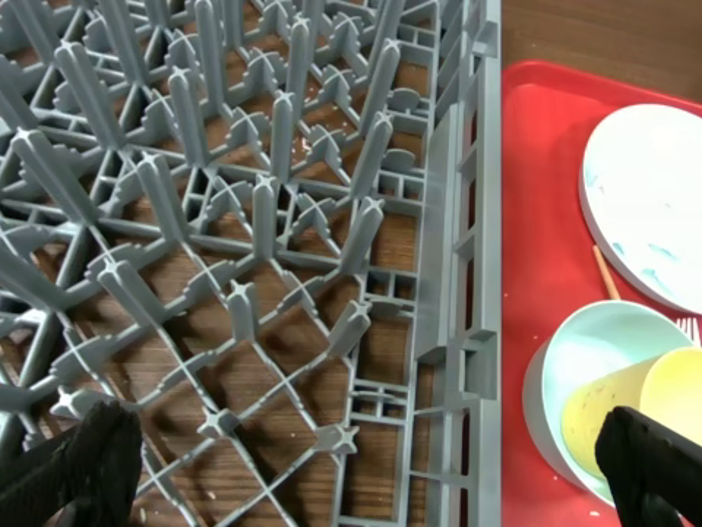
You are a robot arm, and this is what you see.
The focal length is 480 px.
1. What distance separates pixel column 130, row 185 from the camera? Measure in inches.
11 inches
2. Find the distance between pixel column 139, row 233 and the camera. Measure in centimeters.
29 centimeters
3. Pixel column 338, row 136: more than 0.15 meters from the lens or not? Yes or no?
Yes
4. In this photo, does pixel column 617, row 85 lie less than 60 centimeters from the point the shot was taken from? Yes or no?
Yes
